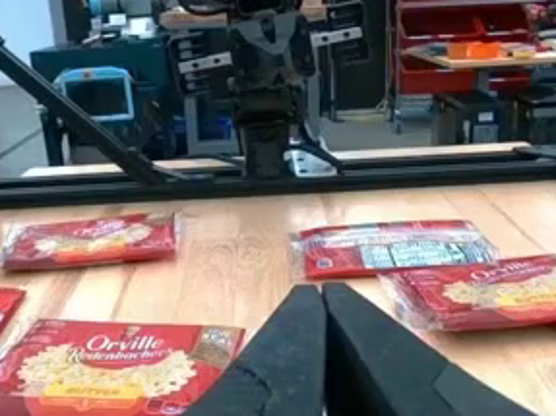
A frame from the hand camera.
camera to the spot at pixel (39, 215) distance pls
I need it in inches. 27.6in or so.
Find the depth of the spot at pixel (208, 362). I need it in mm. Roughly 410mm from the viewpoint.
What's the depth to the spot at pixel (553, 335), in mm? Close to 433mm.
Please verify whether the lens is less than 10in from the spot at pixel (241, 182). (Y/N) N
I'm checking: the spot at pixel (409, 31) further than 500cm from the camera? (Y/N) N
